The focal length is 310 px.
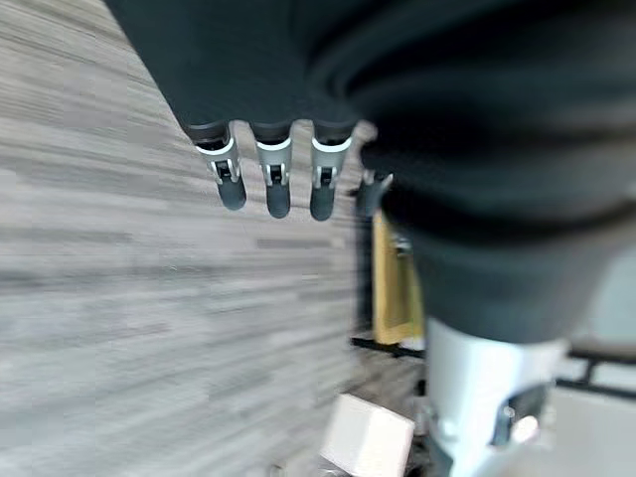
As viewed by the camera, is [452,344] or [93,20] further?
[93,20]

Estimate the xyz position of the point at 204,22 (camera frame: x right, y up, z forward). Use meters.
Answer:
(-0.022, 0.043, 0.055)

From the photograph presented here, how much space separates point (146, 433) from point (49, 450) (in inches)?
6.28

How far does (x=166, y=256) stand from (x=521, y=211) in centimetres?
70.2

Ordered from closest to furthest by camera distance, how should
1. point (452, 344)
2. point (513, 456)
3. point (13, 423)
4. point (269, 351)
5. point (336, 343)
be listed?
point (452, 344) < point (513, 456) < point (13, 423) < point (269, 351) < point (336, 343)

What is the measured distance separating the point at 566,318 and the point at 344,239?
100.3cm

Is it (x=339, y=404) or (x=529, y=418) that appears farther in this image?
(x=339, y=404)

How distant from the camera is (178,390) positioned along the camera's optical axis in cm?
67.4

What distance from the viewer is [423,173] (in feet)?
0.198

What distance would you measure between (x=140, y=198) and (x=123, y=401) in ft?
1.317

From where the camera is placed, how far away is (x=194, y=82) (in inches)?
2.81

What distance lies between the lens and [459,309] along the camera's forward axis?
7.8 centimetres

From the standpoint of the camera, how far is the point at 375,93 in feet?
0.189

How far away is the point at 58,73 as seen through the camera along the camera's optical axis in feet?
1.661

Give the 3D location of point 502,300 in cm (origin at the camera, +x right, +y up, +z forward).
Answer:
(4.1, -1.0, 7.1)

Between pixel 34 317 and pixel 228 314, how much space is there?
0.355 meters

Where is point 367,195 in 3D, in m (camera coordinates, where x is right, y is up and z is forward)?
(0.019, 0.028, 0.138)

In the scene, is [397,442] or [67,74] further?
[397,442]

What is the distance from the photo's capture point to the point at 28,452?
489mm

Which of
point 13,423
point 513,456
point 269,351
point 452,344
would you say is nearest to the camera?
point 452,344

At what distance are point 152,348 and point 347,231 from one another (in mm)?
687

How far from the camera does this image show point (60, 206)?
0.519 meters

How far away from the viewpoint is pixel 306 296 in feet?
3.115
